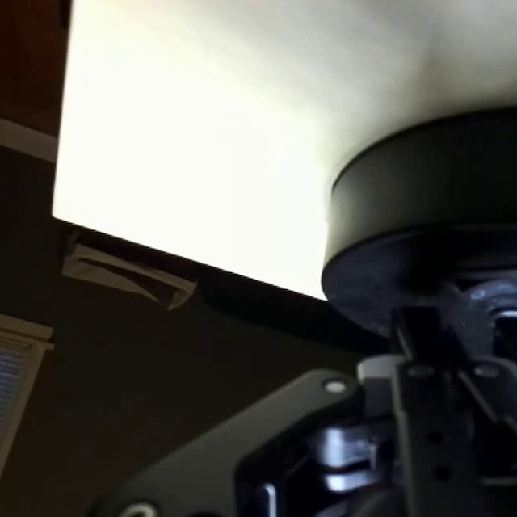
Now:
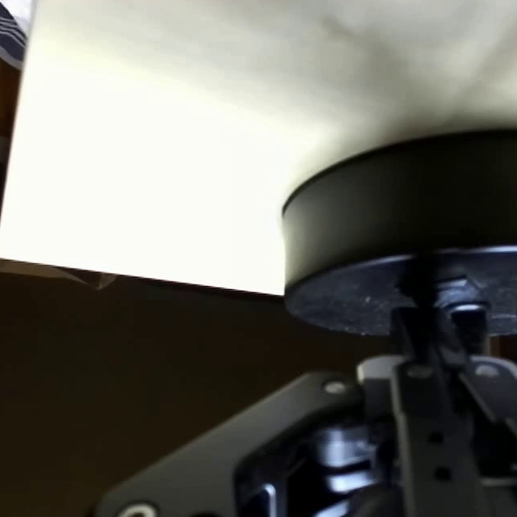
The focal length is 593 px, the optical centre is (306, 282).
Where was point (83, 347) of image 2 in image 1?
[146, 363]
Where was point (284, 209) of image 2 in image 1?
[333, 188]
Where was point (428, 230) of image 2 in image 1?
[473, 204]
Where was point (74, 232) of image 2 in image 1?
[127, 199]
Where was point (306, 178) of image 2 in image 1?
[355, 154]
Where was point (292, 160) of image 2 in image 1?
[341, 127]
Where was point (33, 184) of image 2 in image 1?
[90, 136]
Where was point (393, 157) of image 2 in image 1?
[446, 129]
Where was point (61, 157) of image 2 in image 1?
[116, 105]
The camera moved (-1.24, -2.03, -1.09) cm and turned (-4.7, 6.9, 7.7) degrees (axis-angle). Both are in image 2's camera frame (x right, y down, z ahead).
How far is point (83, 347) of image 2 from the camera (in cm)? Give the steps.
Match in image 1: (146, 363)
Lens distortion: small
With the camera's turn undone = (146, 363) rotated by (4.7, -6.9, -7.7) degrees = (78, 342)
Parallax in x = 78 - 83 = -5 px, too small to triangulate
Depth by eye ≈ 217.4 cm
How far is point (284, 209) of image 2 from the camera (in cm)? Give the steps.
Match in image 1: (333, 188)
Lens distortion: small
With the camera's turn undone = (333, 188) rotated by (4.7, -6.9, -7.7) degrees = (245, 139)
Parallax in y = 139 - 209 = -70 px
Pixels from centre = 139 - 282 = -143 px
Depth = (focal length · move down - pixels from centre · move ahead) / parallax = (593 · (-2.03) - (-143) · (-1.09)) / (-70) = (-1203.79 - 155.87) / (-70) = -1359.66 / (-70) = 19.4 cm
